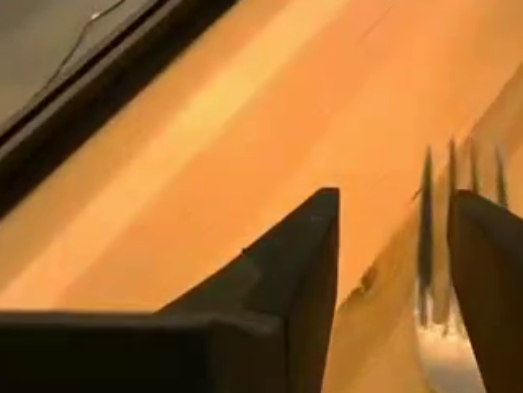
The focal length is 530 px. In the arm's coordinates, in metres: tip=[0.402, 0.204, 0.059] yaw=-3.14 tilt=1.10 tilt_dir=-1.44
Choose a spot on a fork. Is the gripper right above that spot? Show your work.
Fork: pixel (443, 344)
Where the gripper would land: (424, 334)
Gap right in the image ≈ 0.006 m
Gap up in the image ≈ -0.004 m
Image right, in the arm's axes = (cos(yaw), sin(yaw)) = (cos(-3.14), sin(-3.14)) = (-1.000, -0.002)
Image up, in the arm's axes = (-sin(yaw), cos(yaw)) = (0.002, -1.000)
Move = gap right × image right + gap up × image up = 0.006 × (-1.000, -0.002) + (-0.004) × (0.002, -1.000) = (-0.006, 0.004) m
New position = tip + move = (0.402, 0.204) + (-0.006, 0.004) = (0.396, 0.208) m
Length of the move = √((-0.006)² + 0.004²) = 0.007 m
Lined up (within 0.02 m)? 0.007 < 0.02, so yes
